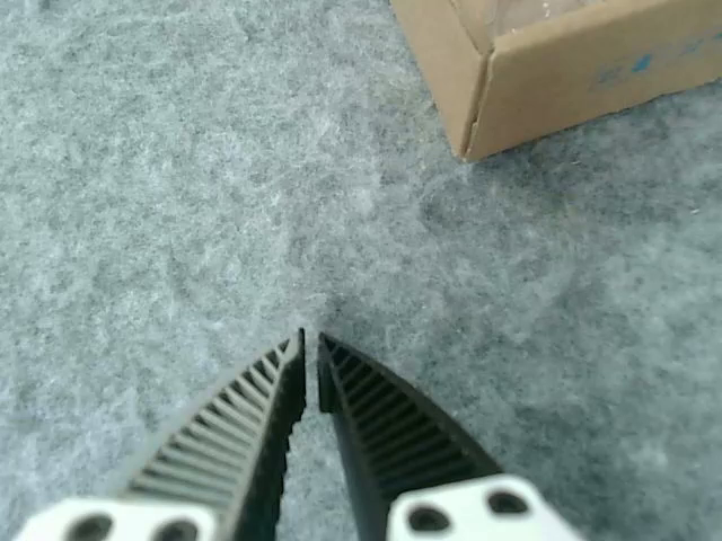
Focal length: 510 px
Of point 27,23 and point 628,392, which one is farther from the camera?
point 27,23

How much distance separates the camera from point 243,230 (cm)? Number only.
16.8

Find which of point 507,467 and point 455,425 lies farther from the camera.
point 507,467

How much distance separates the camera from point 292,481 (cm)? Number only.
14.6

